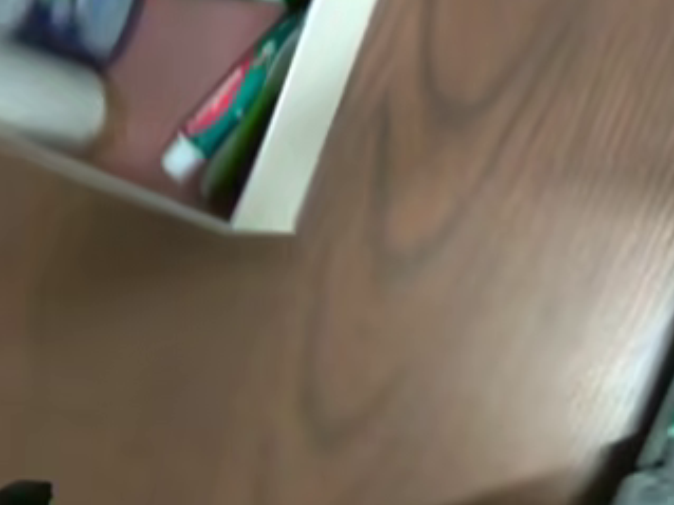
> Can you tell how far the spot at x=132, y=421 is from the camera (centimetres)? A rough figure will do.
46 centimetres
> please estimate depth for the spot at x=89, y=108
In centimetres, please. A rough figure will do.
41 centimetres
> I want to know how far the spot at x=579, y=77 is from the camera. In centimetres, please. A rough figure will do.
38 centimetres
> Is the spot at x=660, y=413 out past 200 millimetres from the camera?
yes
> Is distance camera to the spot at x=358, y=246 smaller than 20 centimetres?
no
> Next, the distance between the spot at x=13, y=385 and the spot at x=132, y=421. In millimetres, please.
91 millimetres
